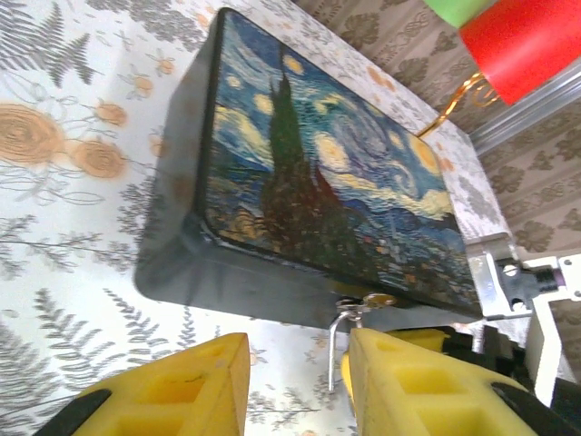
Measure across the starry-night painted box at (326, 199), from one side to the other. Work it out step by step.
True span ≈ 18.6 cm
Opposite edges: (302, 323), (349, 90)
Apparent span = √((349 − 302)² + (323 − 90)²) = 238 px
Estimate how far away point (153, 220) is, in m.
0.202
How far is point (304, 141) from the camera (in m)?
0.217
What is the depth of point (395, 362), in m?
0.072
